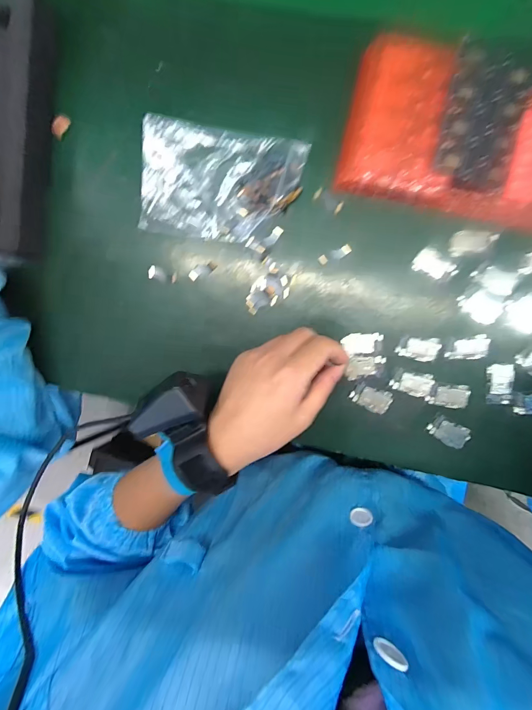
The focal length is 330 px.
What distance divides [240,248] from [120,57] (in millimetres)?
268

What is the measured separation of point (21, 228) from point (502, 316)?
457 mm

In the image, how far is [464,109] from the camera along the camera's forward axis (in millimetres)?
253

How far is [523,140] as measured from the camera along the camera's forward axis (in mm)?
275

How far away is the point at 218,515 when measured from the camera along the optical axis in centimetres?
31.2

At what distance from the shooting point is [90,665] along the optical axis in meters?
0.202

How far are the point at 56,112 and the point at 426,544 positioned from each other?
0.526 meters

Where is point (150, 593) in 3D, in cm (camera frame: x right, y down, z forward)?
(-8.2, 16.9, 24.1)

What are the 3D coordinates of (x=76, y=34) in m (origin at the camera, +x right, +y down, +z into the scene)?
(-0.184, -0.312, 0.317)

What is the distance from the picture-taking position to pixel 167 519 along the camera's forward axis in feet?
1.038

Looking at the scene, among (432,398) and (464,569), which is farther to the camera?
(432,398)

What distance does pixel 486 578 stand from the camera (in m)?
0.257

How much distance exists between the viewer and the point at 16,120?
292mm

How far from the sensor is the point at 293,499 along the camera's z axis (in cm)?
32.9

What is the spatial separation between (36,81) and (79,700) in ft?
1.513

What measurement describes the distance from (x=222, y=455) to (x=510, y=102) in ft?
1.203

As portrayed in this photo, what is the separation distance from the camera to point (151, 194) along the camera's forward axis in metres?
0.318

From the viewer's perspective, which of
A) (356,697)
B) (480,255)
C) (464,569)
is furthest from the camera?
(480,255)

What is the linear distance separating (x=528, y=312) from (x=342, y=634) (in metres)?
0.299

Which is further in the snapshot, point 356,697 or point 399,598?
point 399,598

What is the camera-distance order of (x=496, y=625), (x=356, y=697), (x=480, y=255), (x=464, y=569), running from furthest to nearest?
(x=480, y=255), (x=464, y=569), (x=496, y=625), (x=356, y=697)

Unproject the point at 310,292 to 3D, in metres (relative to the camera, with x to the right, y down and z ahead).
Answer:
(0.044, -0.061, 0.321)

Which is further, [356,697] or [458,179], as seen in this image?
[458,179]
